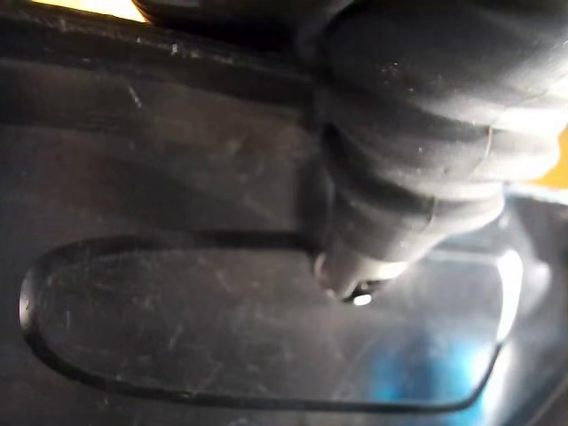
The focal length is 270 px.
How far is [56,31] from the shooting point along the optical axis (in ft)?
0.237

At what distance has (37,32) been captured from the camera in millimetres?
72

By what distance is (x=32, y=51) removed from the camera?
0.253 ft

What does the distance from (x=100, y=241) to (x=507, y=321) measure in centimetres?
19.6

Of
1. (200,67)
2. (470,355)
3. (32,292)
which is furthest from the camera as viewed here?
(470,355)

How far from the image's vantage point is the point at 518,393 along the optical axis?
5.77 inches

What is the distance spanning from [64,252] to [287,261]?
0.283ft

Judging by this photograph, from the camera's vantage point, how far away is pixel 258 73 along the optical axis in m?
0.080

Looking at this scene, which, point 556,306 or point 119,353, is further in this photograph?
point 556,306

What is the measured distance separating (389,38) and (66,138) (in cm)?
10.3

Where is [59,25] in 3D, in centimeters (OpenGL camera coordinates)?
(-6.2, 5.2, -7.1)

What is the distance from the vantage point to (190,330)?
4.55 inches

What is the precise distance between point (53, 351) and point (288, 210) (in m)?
0.110

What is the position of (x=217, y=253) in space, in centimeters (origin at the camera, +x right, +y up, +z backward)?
(-3.1, -1.3, -11.1)

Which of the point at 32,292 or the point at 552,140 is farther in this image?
the point at 32,292

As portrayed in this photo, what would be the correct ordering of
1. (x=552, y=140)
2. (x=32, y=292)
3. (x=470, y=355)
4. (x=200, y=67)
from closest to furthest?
1. (x=552, y=140)
2. (x=200, y=67)
3. (x=32, y=292)
4. (x=470, y=355)

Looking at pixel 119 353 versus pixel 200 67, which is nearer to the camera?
pixel 200 67

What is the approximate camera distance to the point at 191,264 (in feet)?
0.366

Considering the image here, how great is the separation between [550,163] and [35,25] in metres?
0.133

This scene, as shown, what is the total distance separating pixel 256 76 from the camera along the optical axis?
0.081 m

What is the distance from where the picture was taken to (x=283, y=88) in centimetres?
8.3

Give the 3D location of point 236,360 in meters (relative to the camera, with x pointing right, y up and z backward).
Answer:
(-0.025, -0.062, -0.120)
